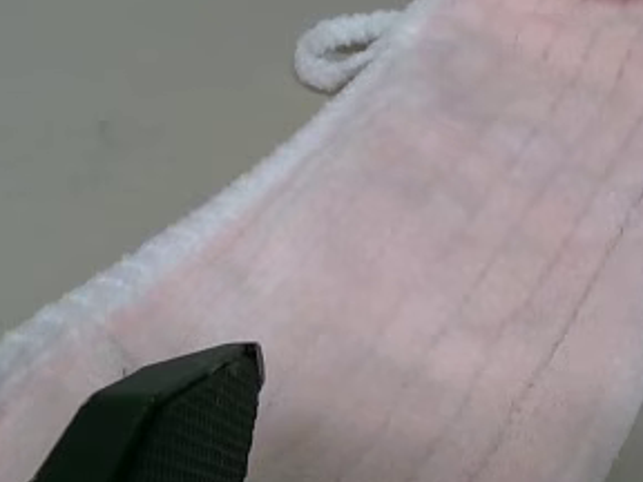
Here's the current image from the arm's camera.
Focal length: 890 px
pixel <340, 188> depth (from camera): 21 cm
pixel <496, 103> depth value: 23 cm
more distant of pixel <240, 447> / pixel <184, 239>: pixel <184, 239>
farthest of pixel <592, 460> and pixel <405, 175>: pixel <405, 175>
lens-to-pixel <235, 237> distance: 21 cm
pixel <340, 188> ↔ pixel <240, 447> distance: 12 cm
Distance (pixel <405, 175>, pixel <592, 460>): 8 cm
distance pixel <496, 103> to pixel <184, 239>: 9 cm
